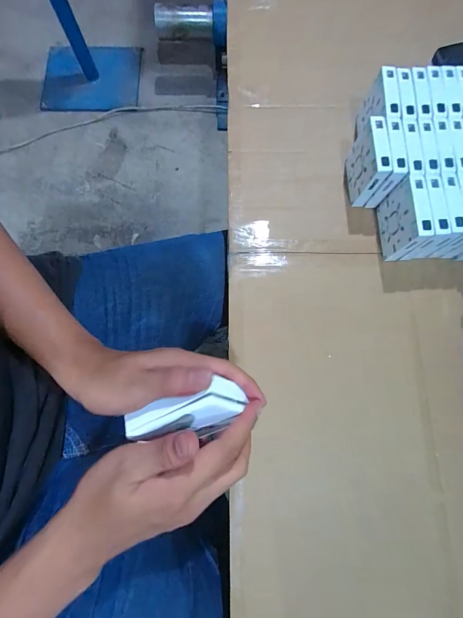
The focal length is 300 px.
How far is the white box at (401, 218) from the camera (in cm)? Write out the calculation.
Edges: (404, 178), (404, 255)
Real size ≈ 11.0 cm
Size in the image = 255 − 178 = 77 px
Depth = focal length × real size / size in the image = 300 × 11.0 / 77 = 42.9 cm
